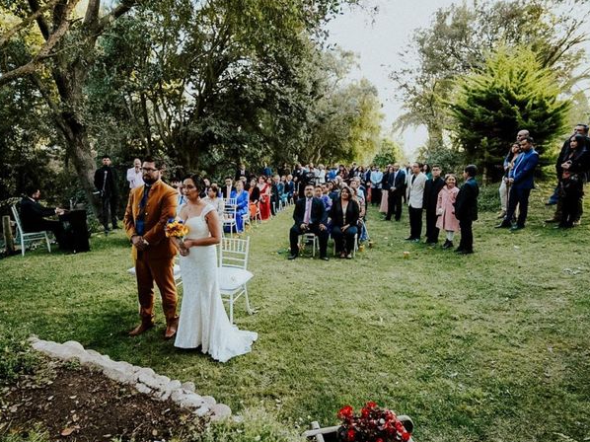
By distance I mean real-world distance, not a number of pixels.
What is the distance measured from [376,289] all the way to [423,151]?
17.2m

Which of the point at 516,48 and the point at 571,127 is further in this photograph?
the point at 516,48

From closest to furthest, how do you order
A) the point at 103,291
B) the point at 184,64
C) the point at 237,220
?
the point at 103,291, the point at 237,220, the point at 184,64

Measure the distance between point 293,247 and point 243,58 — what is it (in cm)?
1003

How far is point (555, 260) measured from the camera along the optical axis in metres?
6.37

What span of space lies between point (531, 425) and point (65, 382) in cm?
394

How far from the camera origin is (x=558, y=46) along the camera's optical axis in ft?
59.7

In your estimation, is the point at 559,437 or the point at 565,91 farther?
the point at 565,91

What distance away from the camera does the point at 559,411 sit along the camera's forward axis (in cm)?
305

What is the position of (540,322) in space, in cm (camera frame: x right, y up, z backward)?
(314, -130, -452)

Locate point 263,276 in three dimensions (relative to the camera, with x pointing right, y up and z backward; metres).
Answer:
(-0.60, -1.07, -6.74)

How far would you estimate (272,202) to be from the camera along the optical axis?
51.4 feet

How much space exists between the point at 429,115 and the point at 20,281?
79.0ft

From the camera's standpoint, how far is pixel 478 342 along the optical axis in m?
4.21

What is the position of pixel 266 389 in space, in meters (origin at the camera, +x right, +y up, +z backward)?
(-0.28, -1.65, -3.45)

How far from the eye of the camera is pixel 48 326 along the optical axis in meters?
4.72

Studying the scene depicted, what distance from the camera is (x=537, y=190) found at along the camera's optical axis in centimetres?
1111

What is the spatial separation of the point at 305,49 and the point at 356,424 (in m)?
13.8

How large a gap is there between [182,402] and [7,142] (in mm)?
17776

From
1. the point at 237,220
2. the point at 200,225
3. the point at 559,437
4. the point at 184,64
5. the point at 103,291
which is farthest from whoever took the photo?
the point at 184,64

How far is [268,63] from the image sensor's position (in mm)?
14919

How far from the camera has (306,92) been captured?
51.9ft

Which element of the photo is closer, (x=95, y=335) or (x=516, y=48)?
(x=95, y=335)
